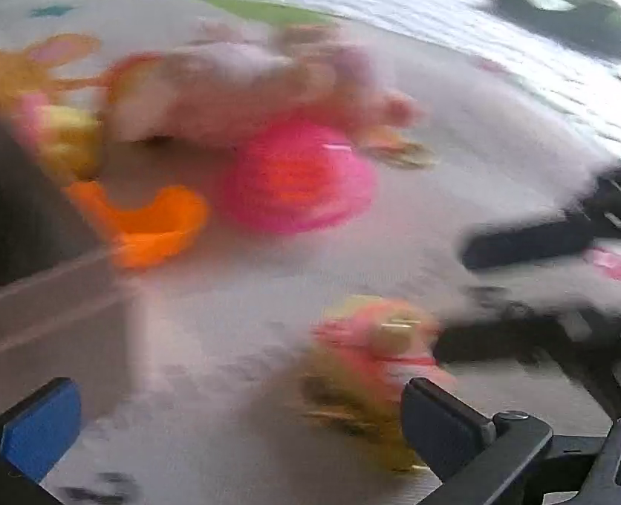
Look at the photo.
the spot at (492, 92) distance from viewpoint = 510 mm.
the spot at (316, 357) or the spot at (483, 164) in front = The spot at (316, 357).
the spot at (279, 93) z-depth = 262 mm.
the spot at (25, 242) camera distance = 187 mm.
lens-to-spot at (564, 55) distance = 878 mm.
